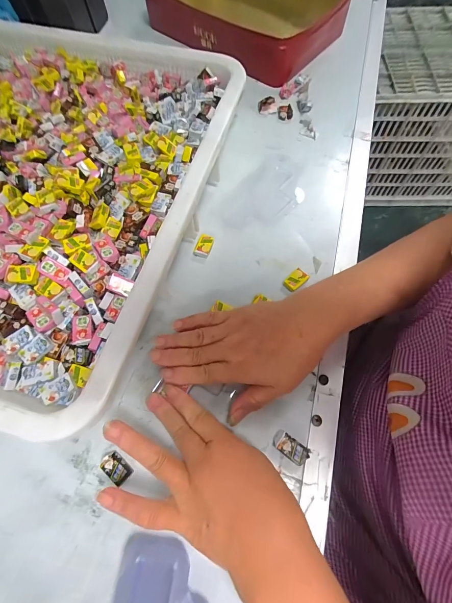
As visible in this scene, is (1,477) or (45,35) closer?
(1,477)

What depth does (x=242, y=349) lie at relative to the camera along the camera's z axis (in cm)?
26.7

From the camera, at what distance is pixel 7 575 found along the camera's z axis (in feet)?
0.780

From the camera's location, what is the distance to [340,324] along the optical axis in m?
0.266

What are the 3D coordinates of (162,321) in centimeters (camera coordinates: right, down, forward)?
(-6.9, 2.1, 32.5)

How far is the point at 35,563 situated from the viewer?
0.241 m

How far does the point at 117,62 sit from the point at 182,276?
323mm

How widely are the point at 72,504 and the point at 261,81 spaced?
0.607 m

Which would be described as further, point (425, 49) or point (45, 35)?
point (425, 49)

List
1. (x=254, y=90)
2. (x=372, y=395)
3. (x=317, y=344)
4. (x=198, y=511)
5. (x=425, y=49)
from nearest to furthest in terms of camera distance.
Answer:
(x=198, y=511) → (x=317, y=344) → (x=372, y=395) → (x=254, y=90) → (x=425, y=49)

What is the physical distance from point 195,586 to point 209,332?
7.93 inches

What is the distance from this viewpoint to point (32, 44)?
418 mm

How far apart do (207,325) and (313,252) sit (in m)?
0.158

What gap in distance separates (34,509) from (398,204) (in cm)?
138.8

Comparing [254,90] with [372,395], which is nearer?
[372,395]

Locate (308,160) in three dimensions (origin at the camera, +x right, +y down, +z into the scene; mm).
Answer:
(113, -193, 409)

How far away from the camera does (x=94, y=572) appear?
0.238 metres

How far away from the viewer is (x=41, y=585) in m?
0.237

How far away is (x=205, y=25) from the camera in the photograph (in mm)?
456

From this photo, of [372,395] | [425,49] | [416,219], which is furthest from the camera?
[416,219]

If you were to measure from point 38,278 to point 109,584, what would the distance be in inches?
10.29

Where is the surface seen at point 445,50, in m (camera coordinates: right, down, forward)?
(0.679, -0.777, 0.918)

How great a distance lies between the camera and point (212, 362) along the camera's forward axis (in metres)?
0.276
